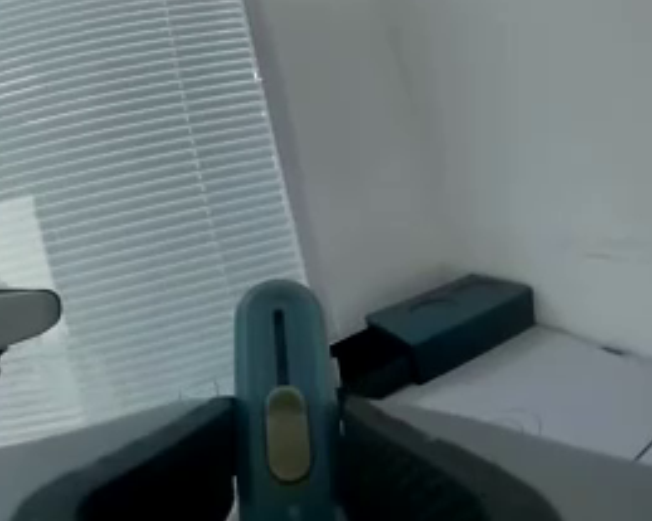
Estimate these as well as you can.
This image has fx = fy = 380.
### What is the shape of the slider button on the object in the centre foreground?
An elongated oval

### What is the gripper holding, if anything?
A utility knife

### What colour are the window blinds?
The window blinds are white.

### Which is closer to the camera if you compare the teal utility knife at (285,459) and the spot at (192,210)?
teal utility knife at (285,459)

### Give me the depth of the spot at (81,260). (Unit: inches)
24.0

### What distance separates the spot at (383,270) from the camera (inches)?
29.7

